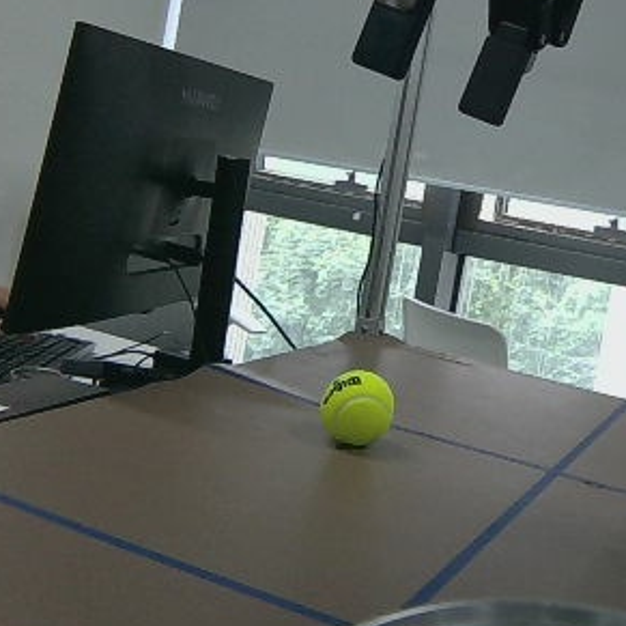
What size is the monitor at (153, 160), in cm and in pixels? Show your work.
Real size: about 31.3 cm
Edges: (117, 318), (179, 54)
Size in pixels = sqrt((179 - 117)^2 + (318 - 54)^2) = 271 px
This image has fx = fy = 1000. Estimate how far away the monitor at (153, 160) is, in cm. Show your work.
Depth = focal length * real size / size in pixels = 1000 * 31.3 / 271 = 115.5 cm
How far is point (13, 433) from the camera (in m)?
0.792
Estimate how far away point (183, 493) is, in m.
0.733
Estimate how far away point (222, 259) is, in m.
1.201
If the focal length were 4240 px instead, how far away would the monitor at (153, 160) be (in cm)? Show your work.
Depth = focal length * real size / size in pixels = 4240 * 31.3 / 271 = 489.7 cm
